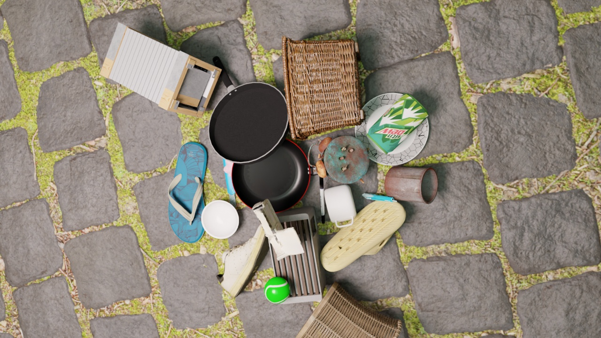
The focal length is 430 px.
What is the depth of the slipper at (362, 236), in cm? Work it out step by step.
Edges: (326, 270), (399, 202)
Actual size across the view ≈ 26.5 cm
Size in pixels = √((399 - 326)² + (270 - 202)²) = 100 px
Distance = focal length × actual size / size in pixels = 430 × 26.5 / 100 = 114.0 cm
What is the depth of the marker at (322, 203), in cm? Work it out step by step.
Edges: (321, 177), (323, 223)
Actual size across the view ≈ 12.5 cm
Size in pixels = √((323 - 321)² + (223 - 177)²) = 46 px
Distance = focal length × actual size / size in pixels = 430 × 12.5 / 46 = 116.8 cm
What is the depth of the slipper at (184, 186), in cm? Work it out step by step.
Edges: (191, 141), (186, 243)
Actual size across the view ≈ 29.0 cm
Size in pixels = √((191 - 186)² + (243 - 141)²) = 102 px
Distance = focal length × actual size / size in pixels = 430 × 29.0 / 102 = 122.3 cm
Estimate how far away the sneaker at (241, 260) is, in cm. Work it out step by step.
Edges: (261, 226), (222, 287)
Actual size across the view ≈ 20.4 cm
Size in pixels = √((261 - 222)² + (287 - 226)²) = 72 px
Distance = focal length × actual size / size in pixels = 430 × 20.4 / 72 = 121.8 cm
